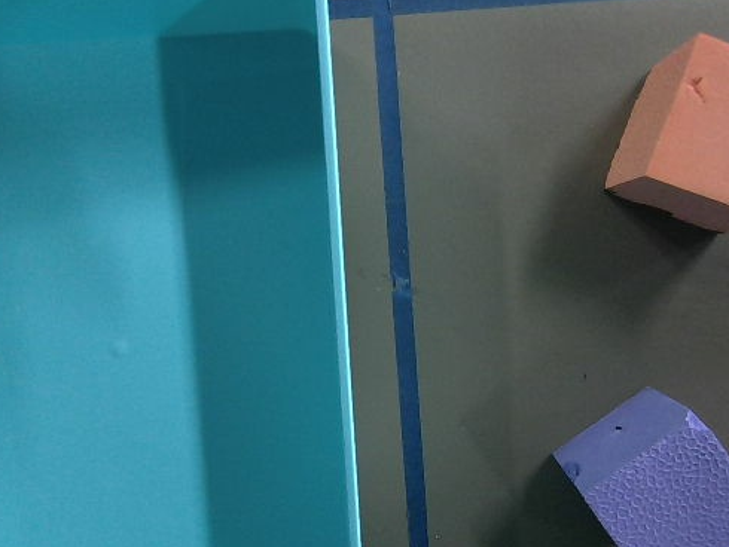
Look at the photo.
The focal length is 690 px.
### From the camera, how far is the point at <699, 413>? Report lengths in centimeters.
The camera is 34.1cm from the point at <699, 413>.

### Find the depth of the point at <12, 208>. Report lengths in centimeters.
Estimated at 34.9cm.

### From the camera, how far is the point at <707, 210>? Report lengths in centimeters.
It's about 30.0cm away.

### dist the point at <589, 534> to the point at <506, 201>? Report lengths in centimeters.
Looks like 17.5cm.

### What's the as-the-crow-flies distance from the point at <213, 14> to the point at <707, 210>? Report lengths in centimeters.
The distance is about 23.7cm.

### How far does the point at <12, 208> sit from the point at <699, 413>? Report lengths in centimeters.
Around 35.8cm.

